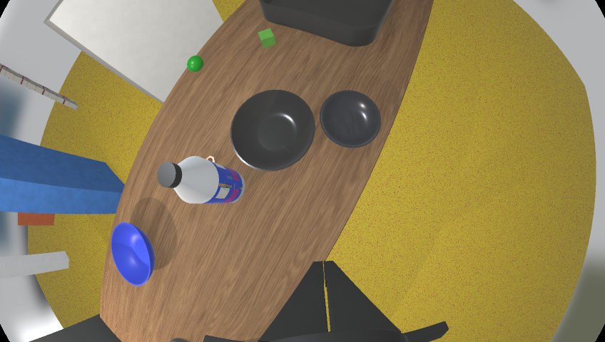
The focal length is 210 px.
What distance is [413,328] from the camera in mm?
1043

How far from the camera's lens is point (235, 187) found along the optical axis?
347 millimetres

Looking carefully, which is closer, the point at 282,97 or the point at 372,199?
the point at 282,97

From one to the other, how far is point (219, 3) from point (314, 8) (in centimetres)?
183.8

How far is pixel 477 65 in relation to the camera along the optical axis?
127.4 centimetres

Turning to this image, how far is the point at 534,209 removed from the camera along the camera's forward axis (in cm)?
106.1

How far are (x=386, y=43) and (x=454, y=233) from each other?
1.297m

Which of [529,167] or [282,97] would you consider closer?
[282,97]

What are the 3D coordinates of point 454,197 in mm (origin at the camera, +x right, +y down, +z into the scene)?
(1022, 179, 1153)

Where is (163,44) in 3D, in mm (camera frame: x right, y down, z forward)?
(-844, -766, 919)

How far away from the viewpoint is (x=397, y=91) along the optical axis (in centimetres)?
40.7

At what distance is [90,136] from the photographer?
143.3cm

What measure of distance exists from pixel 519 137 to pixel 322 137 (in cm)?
206.9

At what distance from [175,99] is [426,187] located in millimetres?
1355

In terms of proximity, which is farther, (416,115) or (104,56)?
(416,115)

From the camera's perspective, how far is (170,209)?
1.320 feet

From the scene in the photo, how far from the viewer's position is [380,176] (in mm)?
1208
